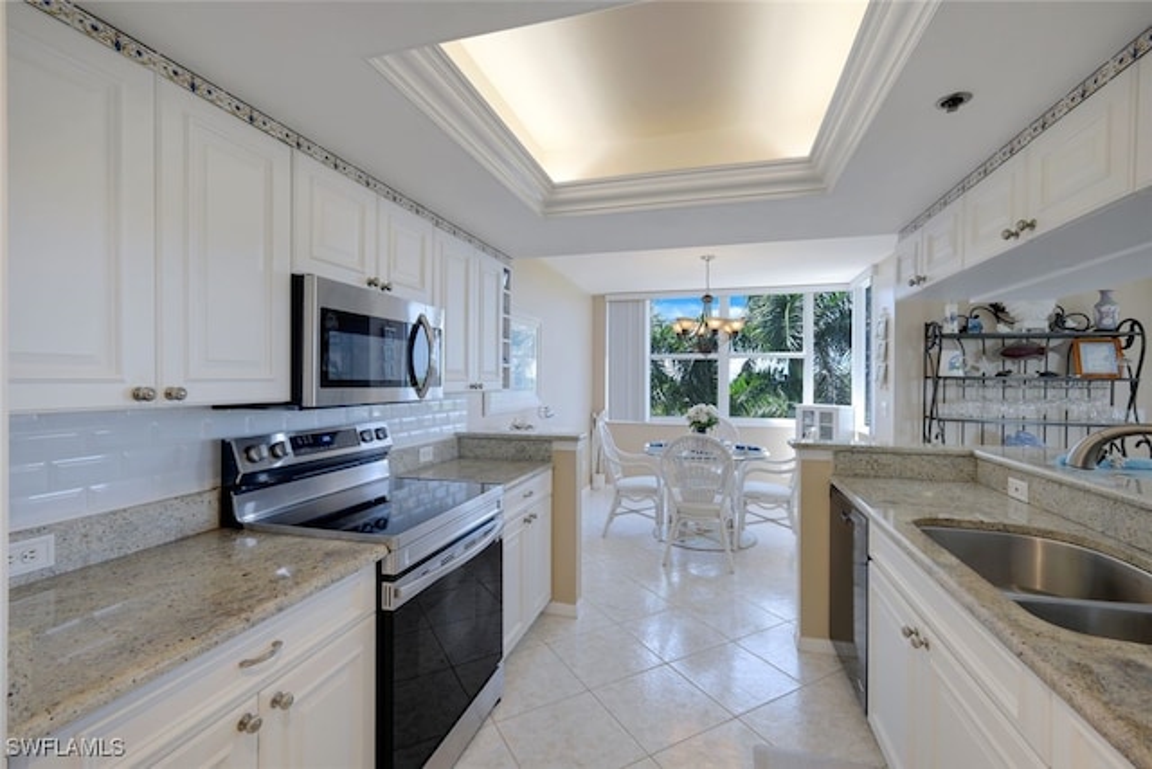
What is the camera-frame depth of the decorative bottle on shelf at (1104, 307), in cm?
313.7
